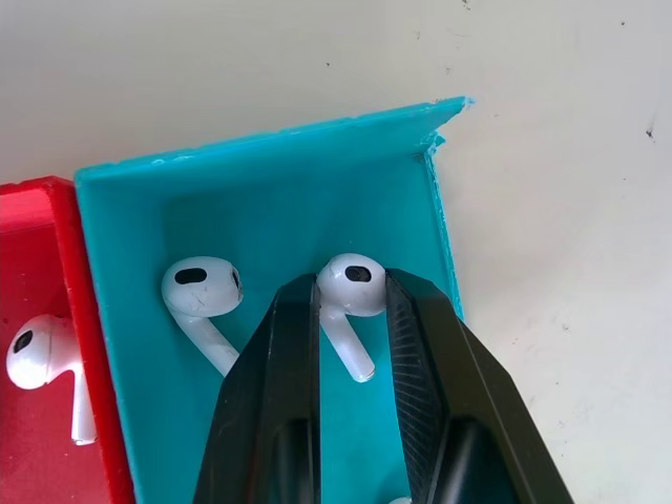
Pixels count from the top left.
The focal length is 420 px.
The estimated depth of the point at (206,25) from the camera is 11.1 centimeters.
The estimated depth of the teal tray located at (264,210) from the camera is 10.7 centimeters.
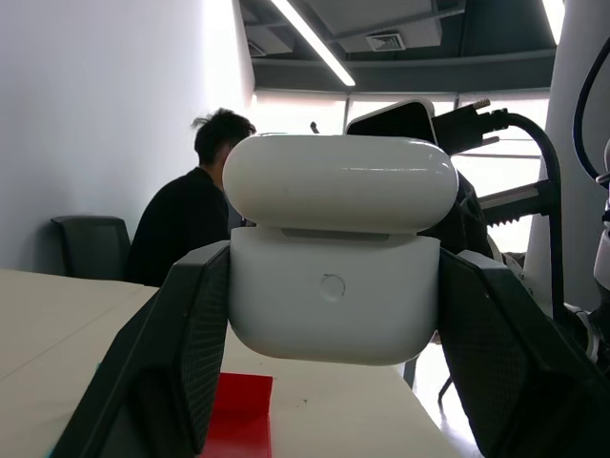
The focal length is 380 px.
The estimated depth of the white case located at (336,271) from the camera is 8.8 centimeters.
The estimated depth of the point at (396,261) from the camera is 8.7 centimeters.
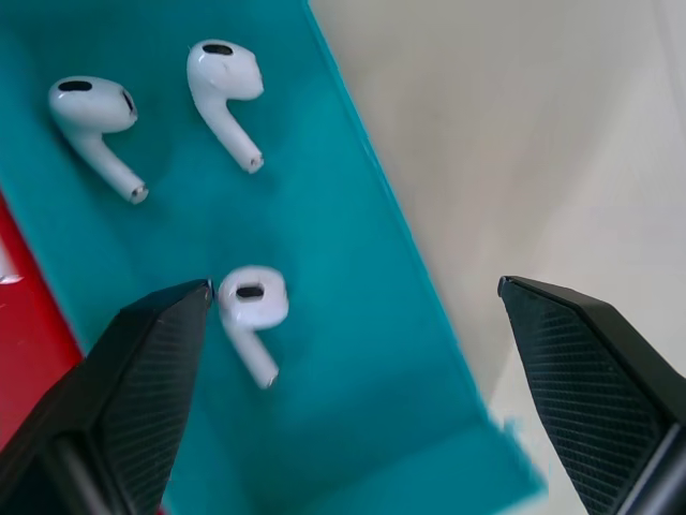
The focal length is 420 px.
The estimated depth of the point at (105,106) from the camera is 10.8 centimeters.
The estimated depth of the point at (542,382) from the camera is 8.4 centimeters.
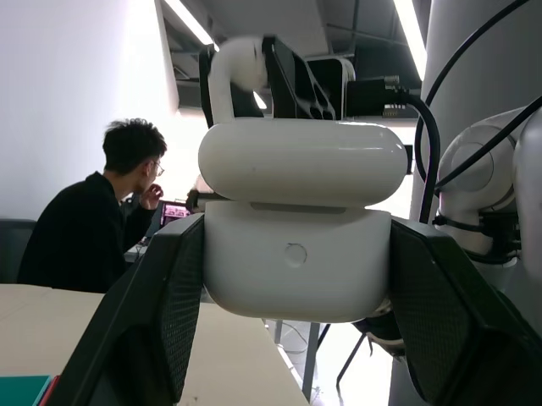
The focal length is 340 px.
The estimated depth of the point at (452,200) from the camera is 29.3 centimeters.
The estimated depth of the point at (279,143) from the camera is 7.7 centimeters.
